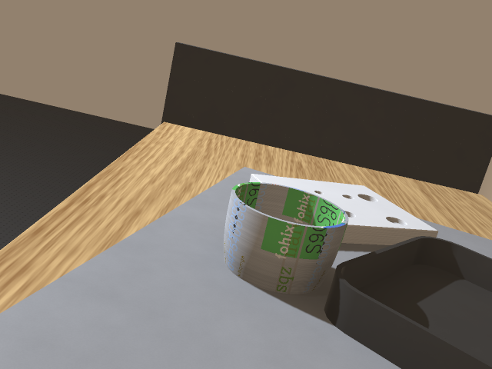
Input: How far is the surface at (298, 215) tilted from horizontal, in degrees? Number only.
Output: 87
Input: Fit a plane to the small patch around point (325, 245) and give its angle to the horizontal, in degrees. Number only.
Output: 88
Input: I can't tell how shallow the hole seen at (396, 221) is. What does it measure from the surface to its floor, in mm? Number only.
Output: 4
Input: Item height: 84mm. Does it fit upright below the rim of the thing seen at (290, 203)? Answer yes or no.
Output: No
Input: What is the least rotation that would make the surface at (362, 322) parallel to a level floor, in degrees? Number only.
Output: 90
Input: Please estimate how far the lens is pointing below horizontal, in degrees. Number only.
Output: 16
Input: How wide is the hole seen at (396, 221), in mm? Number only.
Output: 22
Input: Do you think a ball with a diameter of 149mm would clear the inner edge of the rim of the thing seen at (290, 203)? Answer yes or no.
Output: No
